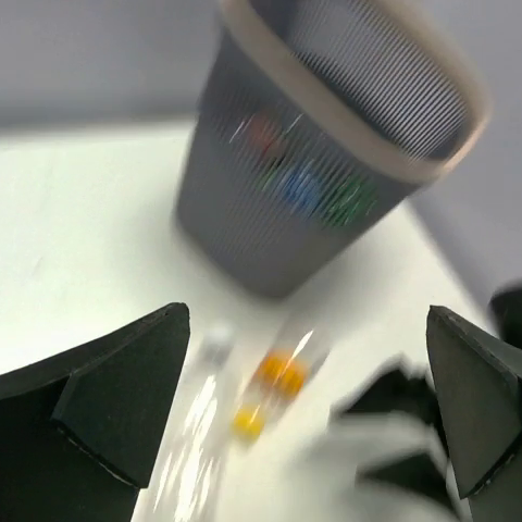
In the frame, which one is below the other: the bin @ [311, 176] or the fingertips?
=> The fingertips.
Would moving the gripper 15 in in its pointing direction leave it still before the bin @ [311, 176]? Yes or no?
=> No.
